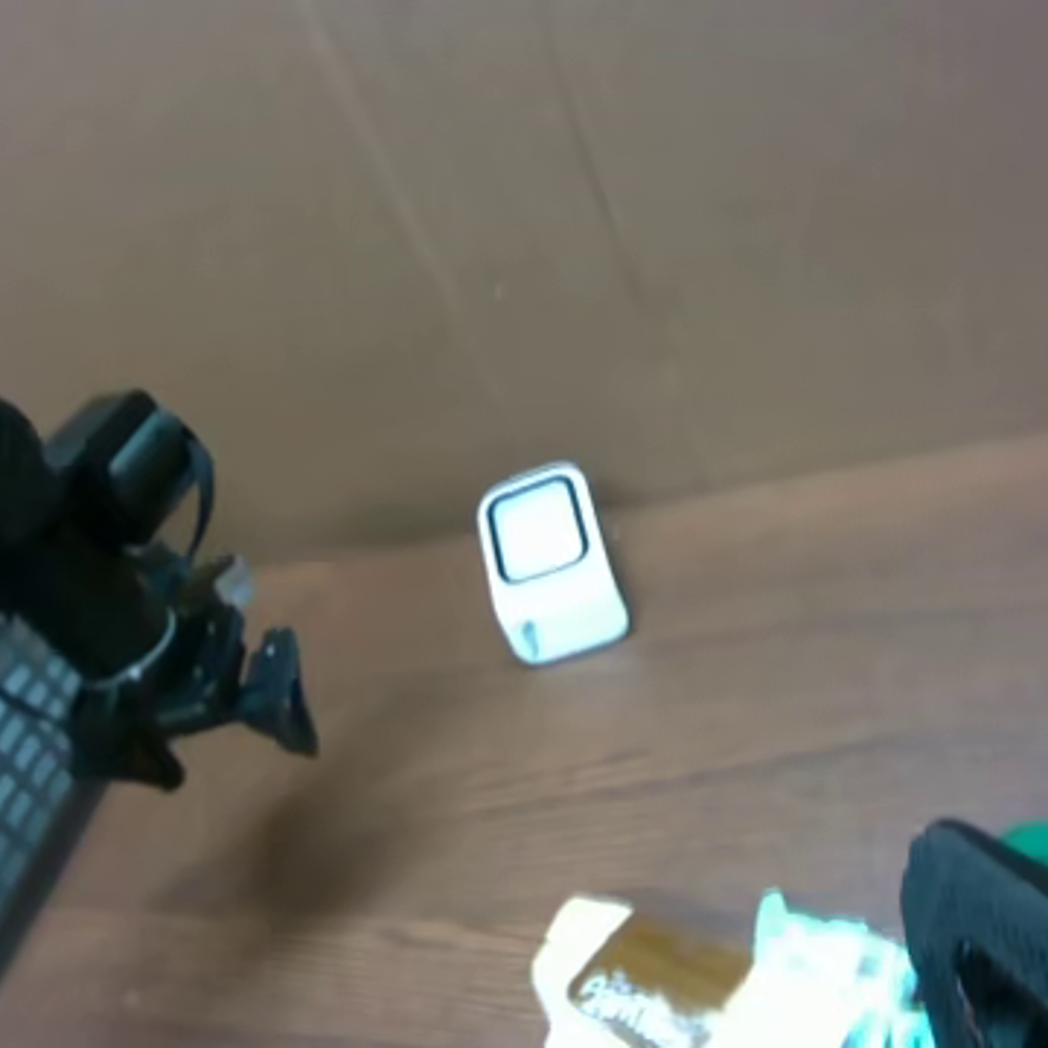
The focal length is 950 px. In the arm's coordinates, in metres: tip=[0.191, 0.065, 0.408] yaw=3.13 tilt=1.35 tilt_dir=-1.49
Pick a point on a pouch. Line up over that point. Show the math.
Pouch: pixel (653, 988)
Where the gripper would land: below the image
Gap right in the image ≈ -0.062 m
Gap up in the image ≈ 0.155 m
Image right, in the arm's axes = (cos(yaw), sin(yaw)) = (cos(3.13), sin(3.13)) = (-1.000, 0.012)
Image up, in the arm's axes = (-sin(yaw), cos(yaw)) = (-0.012, -1.000)
Move = gap right × image right + gap up × image up = -0.062 × (-1.000, 0.012) + 0.155 × (-0.012, -1.000) = (0.060, -0.156) m
Goal = tip + move = (0.191, 0.065) + (0.060, -0.156) = (0.251, -0.091) m
Length of the move = √(0.060² + (-0.156)²) = 0.167 m
Lined up before moving (within 0.02 m)? 0.167 ≥ 0.02, so no
